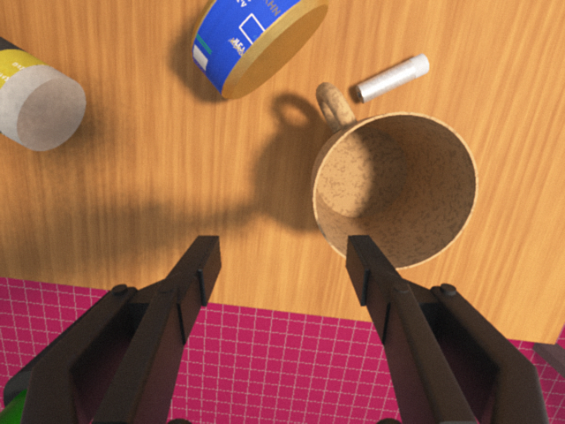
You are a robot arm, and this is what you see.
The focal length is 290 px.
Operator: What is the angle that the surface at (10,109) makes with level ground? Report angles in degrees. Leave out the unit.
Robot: 0
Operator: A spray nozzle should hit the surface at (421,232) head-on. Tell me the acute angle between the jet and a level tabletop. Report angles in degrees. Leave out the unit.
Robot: 2
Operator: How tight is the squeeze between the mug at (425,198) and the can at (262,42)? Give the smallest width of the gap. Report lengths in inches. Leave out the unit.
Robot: 1
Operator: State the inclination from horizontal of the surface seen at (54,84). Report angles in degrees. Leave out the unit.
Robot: 89
